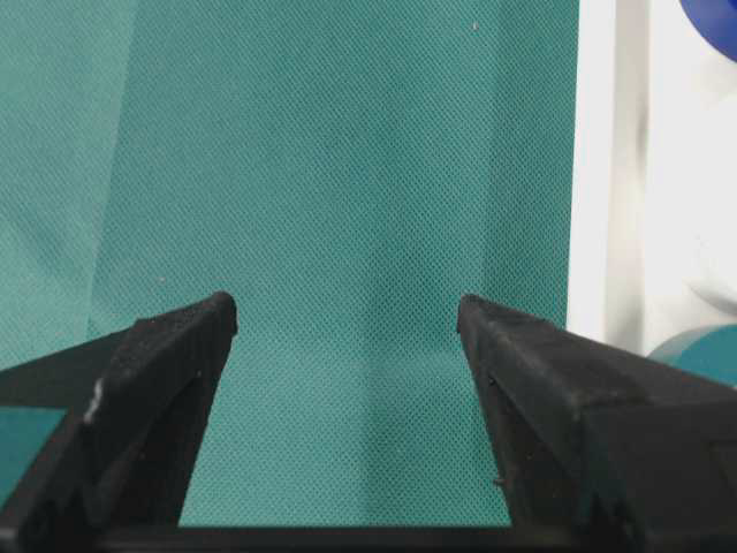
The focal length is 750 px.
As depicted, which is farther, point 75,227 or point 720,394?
point 75,227

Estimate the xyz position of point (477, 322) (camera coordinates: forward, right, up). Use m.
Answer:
(0.139, 0.021, -0.006)

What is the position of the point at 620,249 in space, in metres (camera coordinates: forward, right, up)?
(0.243, 0.083, 0.013)

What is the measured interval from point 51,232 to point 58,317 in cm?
2.6

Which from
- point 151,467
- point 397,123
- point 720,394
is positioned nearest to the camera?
point 720,394

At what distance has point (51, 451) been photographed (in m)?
0.080

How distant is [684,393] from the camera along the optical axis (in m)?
0.093

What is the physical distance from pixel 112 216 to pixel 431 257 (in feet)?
0.323

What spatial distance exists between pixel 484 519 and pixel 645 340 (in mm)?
77

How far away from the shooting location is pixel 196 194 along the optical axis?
230mm

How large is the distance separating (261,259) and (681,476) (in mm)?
167

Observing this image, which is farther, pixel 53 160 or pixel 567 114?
pixel 567 114

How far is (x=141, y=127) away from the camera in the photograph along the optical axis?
9.05 inches

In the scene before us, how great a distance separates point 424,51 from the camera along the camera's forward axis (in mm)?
245

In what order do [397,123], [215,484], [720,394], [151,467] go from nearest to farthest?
[720,394], [151,467], [215,484], [397,123]

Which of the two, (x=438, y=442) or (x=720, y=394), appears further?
(x=438, y=442)

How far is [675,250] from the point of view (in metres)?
0.242

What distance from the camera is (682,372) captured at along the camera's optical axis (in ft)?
0.335

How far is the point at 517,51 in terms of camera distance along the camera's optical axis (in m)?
0.249

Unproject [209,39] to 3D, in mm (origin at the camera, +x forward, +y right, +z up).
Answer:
(236, -49, 78)

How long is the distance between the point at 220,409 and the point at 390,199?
3.28 inches

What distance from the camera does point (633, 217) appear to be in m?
0.246

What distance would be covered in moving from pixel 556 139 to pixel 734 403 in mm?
171
